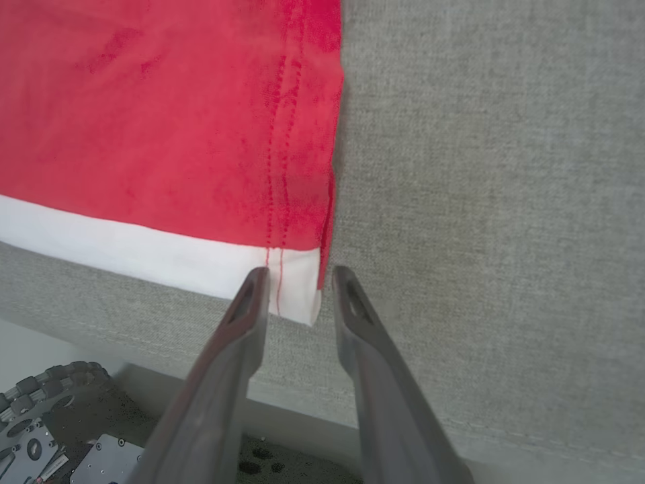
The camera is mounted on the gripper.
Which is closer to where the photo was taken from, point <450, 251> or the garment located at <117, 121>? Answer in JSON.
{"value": "point <450, 251>"}

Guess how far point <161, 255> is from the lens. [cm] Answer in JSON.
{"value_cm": 11.8}

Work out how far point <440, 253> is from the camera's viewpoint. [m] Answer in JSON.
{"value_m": 0.101}

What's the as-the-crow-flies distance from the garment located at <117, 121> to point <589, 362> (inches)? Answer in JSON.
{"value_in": 7.0}

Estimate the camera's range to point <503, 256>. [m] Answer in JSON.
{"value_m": 0.096}

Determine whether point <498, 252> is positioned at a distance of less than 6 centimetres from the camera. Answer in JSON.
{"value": false}

